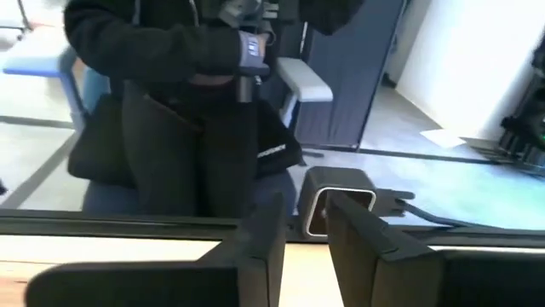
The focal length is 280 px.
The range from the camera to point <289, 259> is 20.0 cm.
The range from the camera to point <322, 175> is 19.3 cm.
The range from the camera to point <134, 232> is 19.2 cm.
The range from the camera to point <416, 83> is 230.2 cm.
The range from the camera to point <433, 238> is 24.4 cm.
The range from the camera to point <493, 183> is 152.6 cm.
